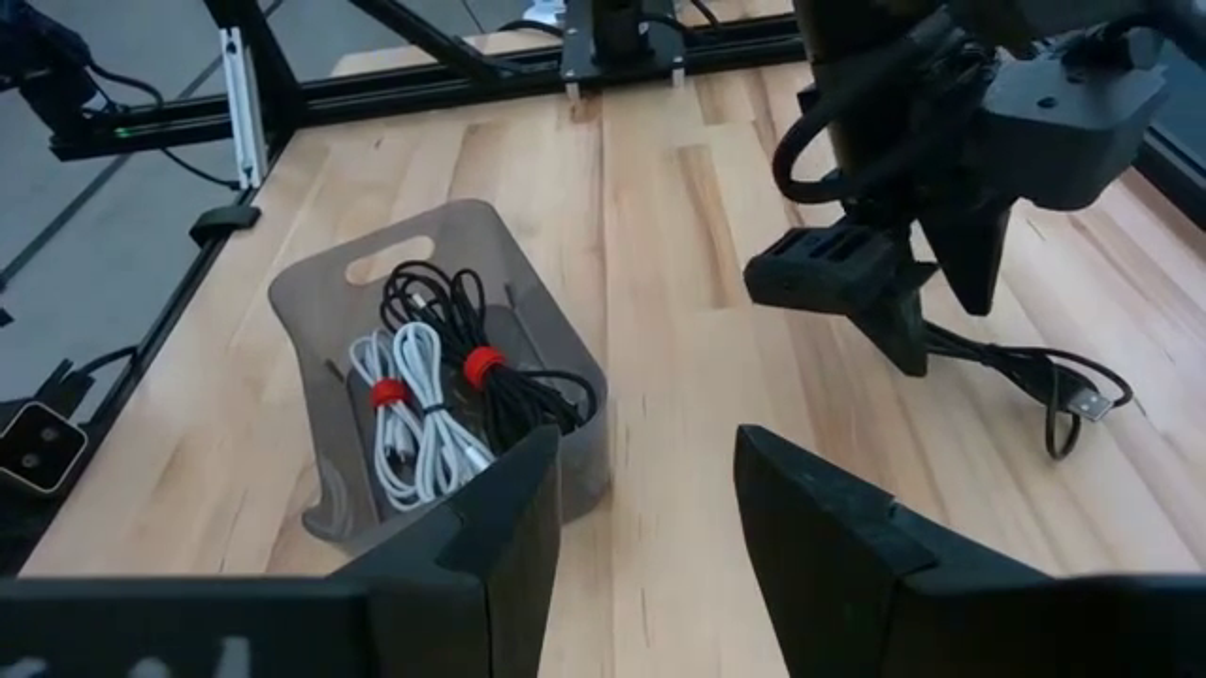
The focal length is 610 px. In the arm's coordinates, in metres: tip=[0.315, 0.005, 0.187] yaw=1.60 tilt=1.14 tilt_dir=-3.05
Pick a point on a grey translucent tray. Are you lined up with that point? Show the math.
Grey translucent tray: pixel (325, 304)
Going straight down, the gripper lands: below the picture
Offset right in the picture ≈ -0.198 m
Offset up in the picture ≈ 0.213 m
Picture right, in the arm's axes = (cos(yaw), sin(yaw)) = (cos(1.60), sin(1.60)) = (-0.029, 1.000)
Picture up, in the arm's axes = (-sin(yaw), cos(yaw)) = (-1.000, -0.029)
Move = offset right * picture right + offset up * picture up = -0.198 * (-0.029, 1.000) + 0.213 * (-1.000, -0.029) = (-0.207, -0.204) m
Target = tip + move = (0.315, 0.005) + (-0.207, -0.204) = (0.108, -0.199) m
Length of the move = sqrt((-0.207)^2 + (-0.204)^2) = 0.291 m
Lined up (within 0.02 m)? 0.291 >= 0.02, so no
